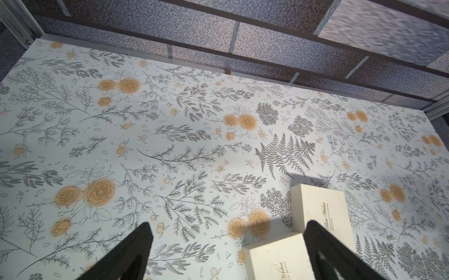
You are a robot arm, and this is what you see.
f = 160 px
Which way should I jog the tool to line it up with the floral cloth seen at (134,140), left or right? Use a full sentence.
In the photo, the floral cloth is found to the left of the gripper.

If the end effector travels 100 millimetres straight along where it's pointed, does it stop short of the floral cloth? Write 1 for yes and 0 for no.
1

